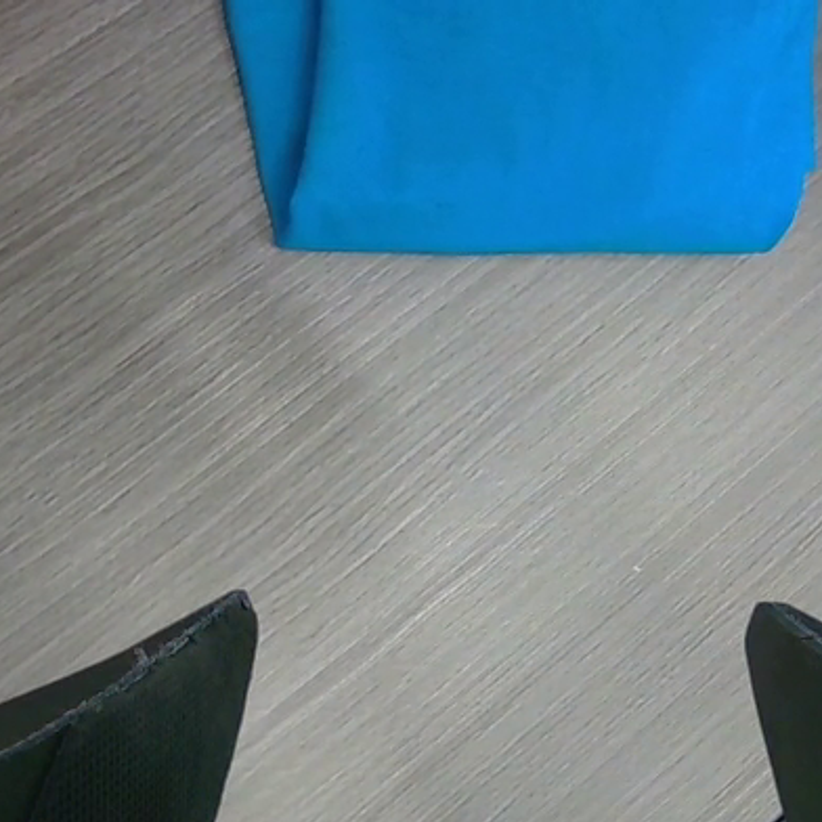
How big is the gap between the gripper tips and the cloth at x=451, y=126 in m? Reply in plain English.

About 0.217 m straight-line.

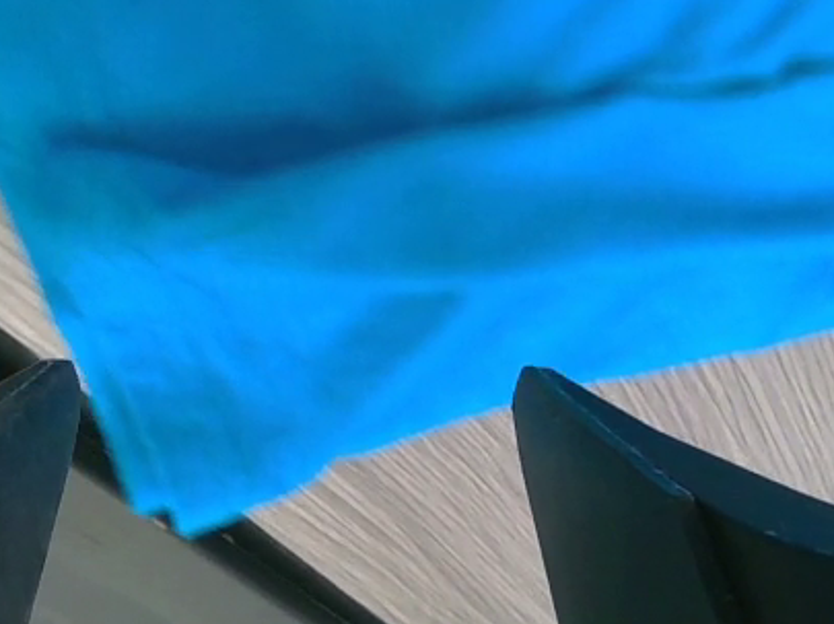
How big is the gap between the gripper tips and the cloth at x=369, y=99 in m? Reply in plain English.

About 0.061 m straight-line.

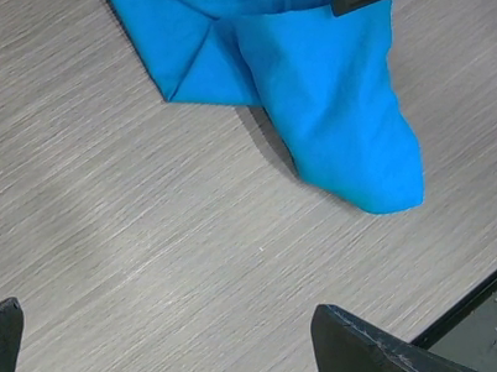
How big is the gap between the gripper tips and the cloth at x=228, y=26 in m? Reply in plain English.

About 0.314 m straight-line.

